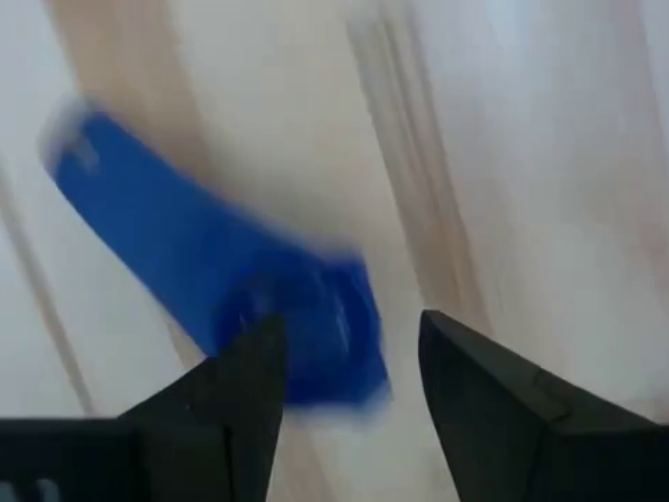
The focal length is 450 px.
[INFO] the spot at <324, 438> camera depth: 171 millimeters
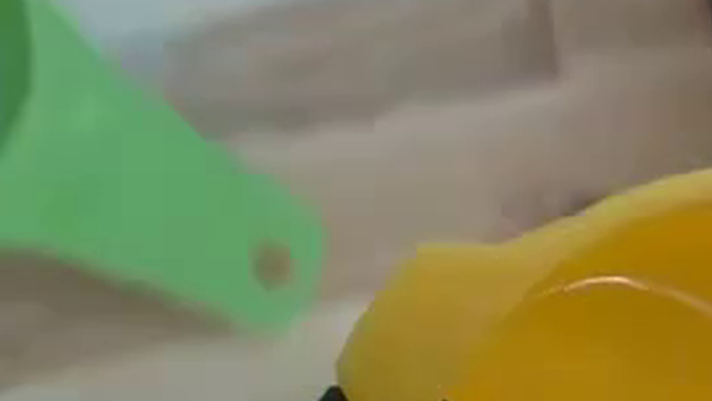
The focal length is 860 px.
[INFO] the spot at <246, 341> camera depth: 212 millimeters
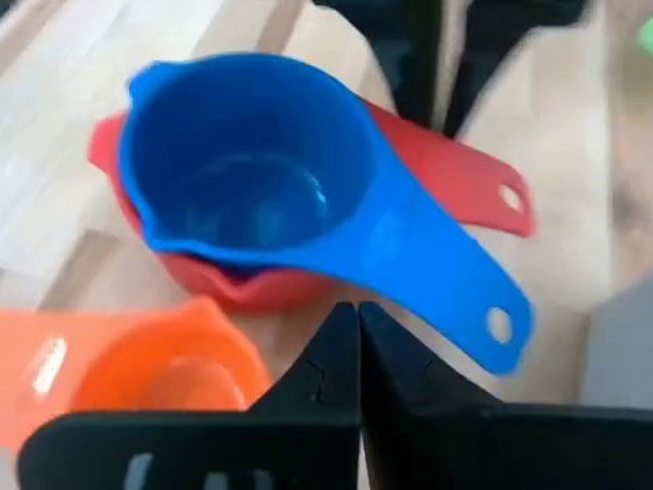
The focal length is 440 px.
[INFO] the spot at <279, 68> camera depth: 147 millimeters
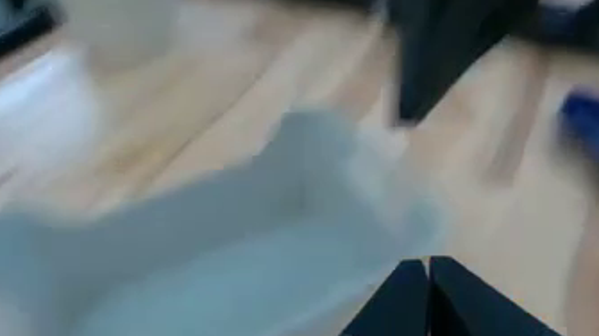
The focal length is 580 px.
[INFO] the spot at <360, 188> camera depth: 349 millimeters
